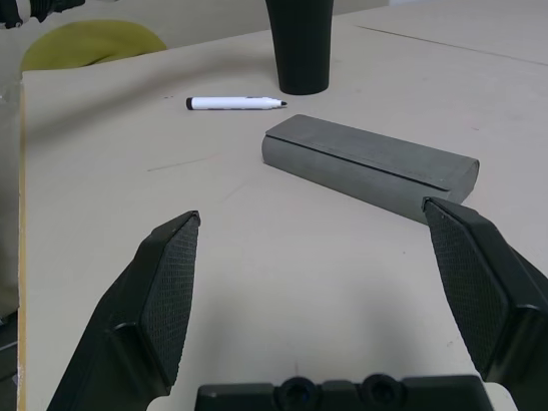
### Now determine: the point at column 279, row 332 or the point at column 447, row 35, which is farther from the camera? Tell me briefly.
Probably the point at column 447, row 35.

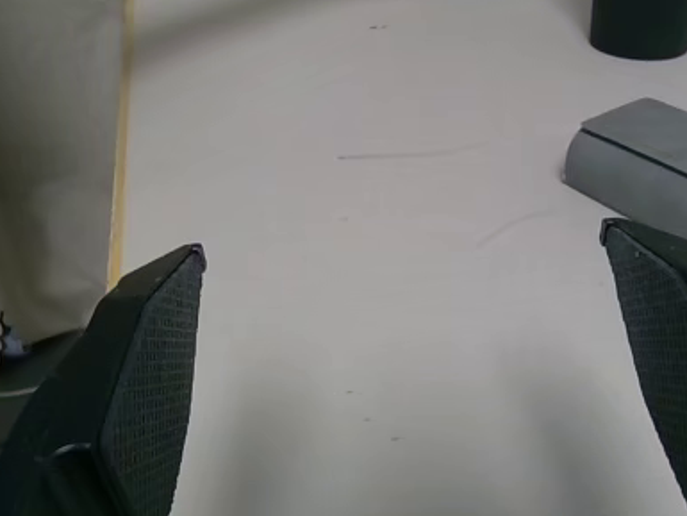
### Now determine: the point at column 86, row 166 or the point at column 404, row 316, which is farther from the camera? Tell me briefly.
Probably the point at column 86, row 166.

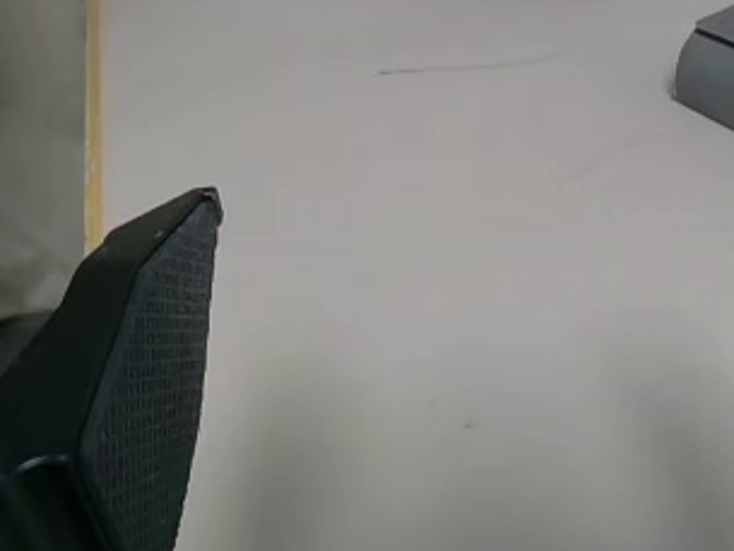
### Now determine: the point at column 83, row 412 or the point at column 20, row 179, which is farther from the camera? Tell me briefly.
Probably the point at column 20, row 179.

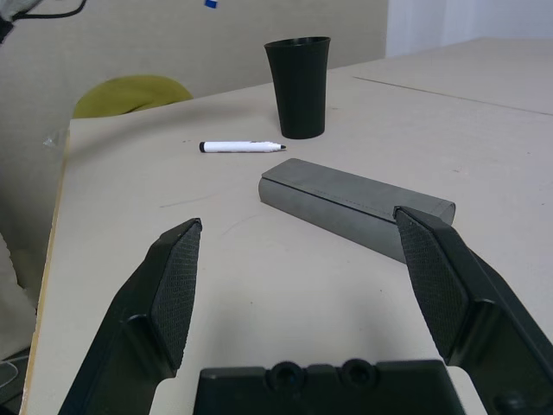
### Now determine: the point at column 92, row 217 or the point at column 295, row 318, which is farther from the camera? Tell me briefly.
Probably the point at column 92, row 217.

